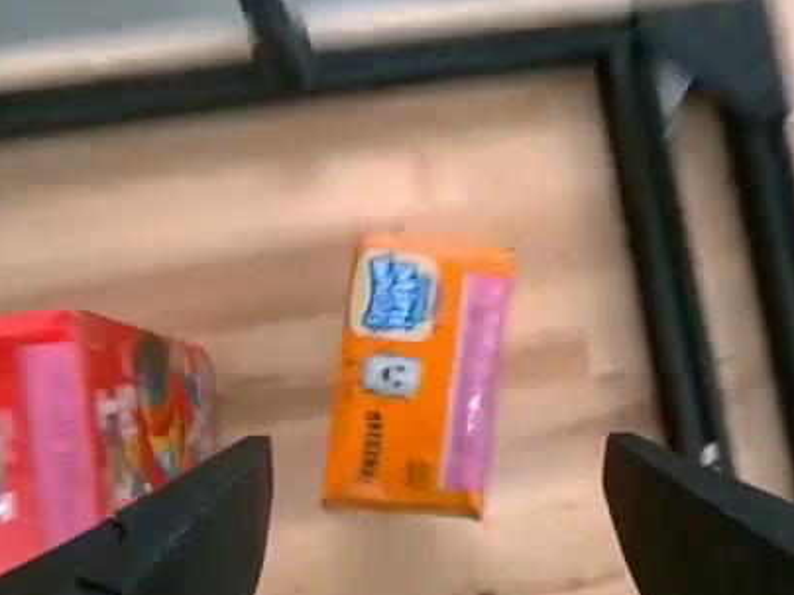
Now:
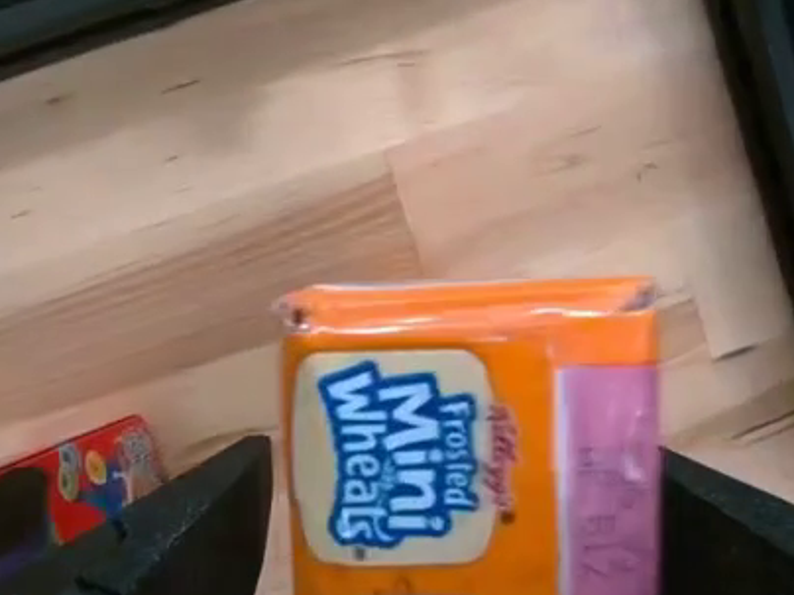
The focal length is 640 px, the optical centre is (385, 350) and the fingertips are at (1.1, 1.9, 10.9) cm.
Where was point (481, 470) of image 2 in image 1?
[429, 305]
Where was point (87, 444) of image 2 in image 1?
[184, 348]
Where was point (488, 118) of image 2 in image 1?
[465, 203]
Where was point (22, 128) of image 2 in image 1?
[166, 155]
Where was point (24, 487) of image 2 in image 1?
[158, 349]
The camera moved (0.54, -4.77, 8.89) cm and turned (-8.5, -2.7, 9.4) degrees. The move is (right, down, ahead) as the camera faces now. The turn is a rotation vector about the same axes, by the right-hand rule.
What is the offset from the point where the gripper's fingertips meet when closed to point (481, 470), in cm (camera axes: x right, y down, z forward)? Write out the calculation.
Same point in image 1: (429, 305)
Lens distortion: small
Corrected for the turn = (429, 305) rotated by (8.5, 2.7, -9.4) degrees = (445, 199)
Disparity in y = 199 - 470 = -271 px
Pixels from centre = 199 - 350 = -151 px
Depth = (focal length * move down - pixels from centre * move ahead) / disparity = (640 * (-4.77) - (-151) * 8.89) / (-271) = (-3052.8 - (-1342.39)) / (-271) = -1710.41 / (-271) = 6.3 cm
Right of the camera = (x - centre x) * depth / focal length = (481 - 385) * 6.3 / 640 = 0.9 cm
Down from the camera = (y - centre y) * depth / focal length = (470 - 350) * 6.3 / 640 = 1.2 cm
From the fingertips = (right, down, depth) - fingertips = (0.9, 1.2, 6.3) - (1.1, 1.9, 10.9) = (-0.2, -0.7, -4.6) cm
Between the fingers? no
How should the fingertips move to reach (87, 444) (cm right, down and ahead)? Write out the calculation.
Same point in image 1: (184, 348)
Lens distortion: small
Corrected for the turn = (184, 348) rotated by (8.5, 2.7, -9.4) degrees = (210, 284)
Disparity in y = 284 - 444 = -160 px
Pixels from centre = 284 - 350 = -66 px
Depth = (focal length * move down - pixels from centre * move ahead) / disparity = (640 * (-4.77) - (-66) * 8.89) / (-160) = (-3052.8 - (-586.74)) / (-160) = -2466.06 / (-160) = 15.4 cm
Right of the camera = (x - centre x) * depth / focal length = (87 - 385) * 15.4 / 640 = -7.2 cm
Down from the camera = (y - centre y) * depth / focal length = (444 - 350) * 15.4 / 640 = 2.3 cm
From the fingertips = (right, down, depth) - fingertips = (-7.2, 2.3, 15.4) - (1.1, 1.9, 10.9) = (-8.3, 0.4, 4.5) cm
Between the fingers? no
